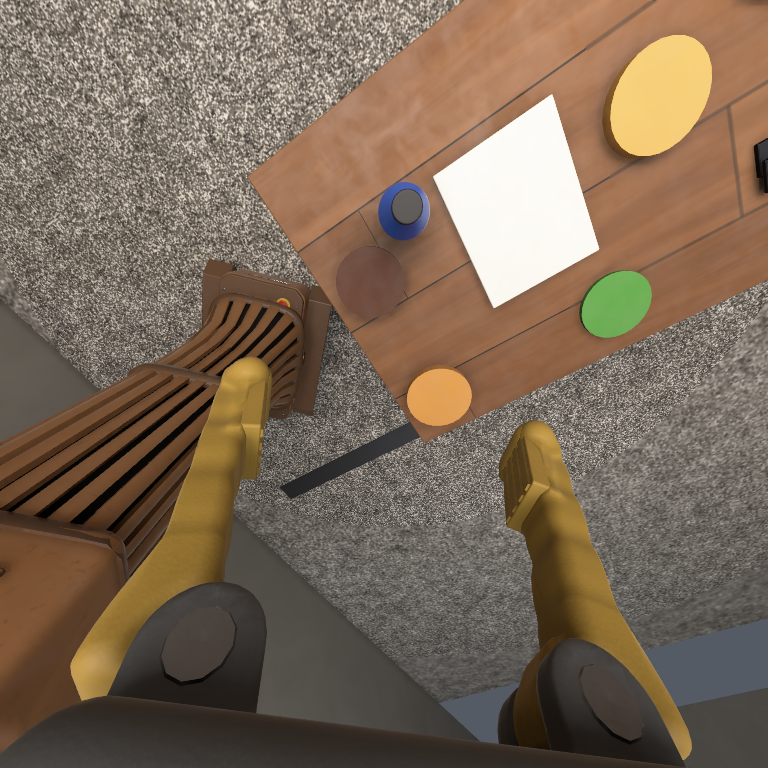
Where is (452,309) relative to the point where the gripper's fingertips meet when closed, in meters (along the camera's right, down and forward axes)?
(0.103, -0.130, 0.359)

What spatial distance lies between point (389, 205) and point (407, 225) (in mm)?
26

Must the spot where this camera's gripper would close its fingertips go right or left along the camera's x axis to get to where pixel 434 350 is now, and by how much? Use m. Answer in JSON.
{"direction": "right", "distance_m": 0.079}

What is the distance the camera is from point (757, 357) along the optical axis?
4.435ft

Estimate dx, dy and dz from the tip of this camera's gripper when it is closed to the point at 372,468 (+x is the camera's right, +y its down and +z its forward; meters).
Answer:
(-0.063, 0.421, 1.503)

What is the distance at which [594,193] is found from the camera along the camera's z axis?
42.5cm

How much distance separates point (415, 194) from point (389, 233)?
0.073m

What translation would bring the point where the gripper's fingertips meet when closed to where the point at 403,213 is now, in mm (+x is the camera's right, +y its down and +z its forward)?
(13, -164, 145)

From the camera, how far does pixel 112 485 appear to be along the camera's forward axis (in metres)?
0.459

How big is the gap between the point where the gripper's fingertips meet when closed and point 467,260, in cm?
39.9

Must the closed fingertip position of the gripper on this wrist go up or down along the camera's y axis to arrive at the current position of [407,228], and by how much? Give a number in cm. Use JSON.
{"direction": "up", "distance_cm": 17.2}

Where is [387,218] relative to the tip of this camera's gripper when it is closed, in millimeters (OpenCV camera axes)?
(0, -183, 189)

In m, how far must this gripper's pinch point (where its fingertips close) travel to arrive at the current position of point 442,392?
0.413

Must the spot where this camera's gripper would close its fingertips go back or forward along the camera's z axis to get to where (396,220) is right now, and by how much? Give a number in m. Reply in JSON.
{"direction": "forward", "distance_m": 0.157}

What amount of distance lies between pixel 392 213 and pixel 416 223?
0.048 metres

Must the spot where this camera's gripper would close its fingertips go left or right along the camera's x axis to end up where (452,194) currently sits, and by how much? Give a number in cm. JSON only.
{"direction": "right", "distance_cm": 8.7}

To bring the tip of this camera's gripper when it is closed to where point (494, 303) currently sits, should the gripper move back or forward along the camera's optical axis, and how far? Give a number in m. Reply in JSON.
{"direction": "forward", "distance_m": 0.346}

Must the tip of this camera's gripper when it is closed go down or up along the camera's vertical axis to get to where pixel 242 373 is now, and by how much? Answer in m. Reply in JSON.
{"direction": "up", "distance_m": 0.018}

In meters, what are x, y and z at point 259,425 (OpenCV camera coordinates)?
(-0.036, 0.012, 0.093)

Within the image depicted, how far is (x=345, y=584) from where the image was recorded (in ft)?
6.689
